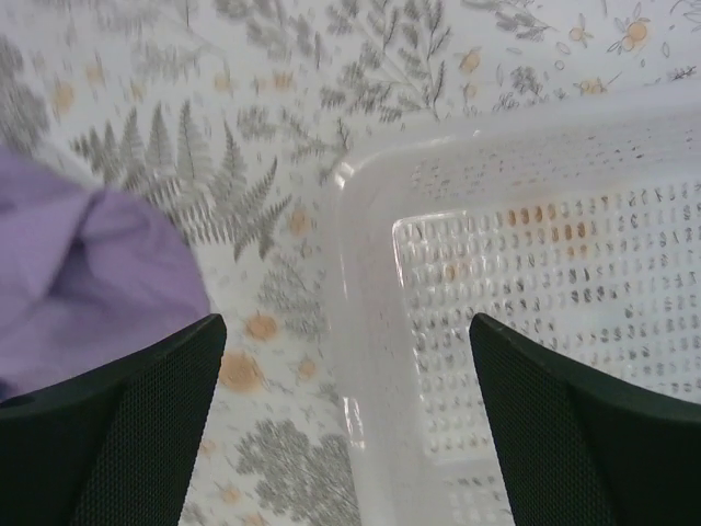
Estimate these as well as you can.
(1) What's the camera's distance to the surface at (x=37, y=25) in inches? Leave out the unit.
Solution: 11.4
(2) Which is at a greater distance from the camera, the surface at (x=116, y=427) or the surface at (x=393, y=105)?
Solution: surface at (x=393, y=105)
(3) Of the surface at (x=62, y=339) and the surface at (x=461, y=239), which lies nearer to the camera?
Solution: surface at (x=62, y=339)
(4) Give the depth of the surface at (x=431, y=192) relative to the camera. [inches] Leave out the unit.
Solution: 11.9
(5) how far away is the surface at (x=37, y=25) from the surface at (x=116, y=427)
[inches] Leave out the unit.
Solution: 13.0
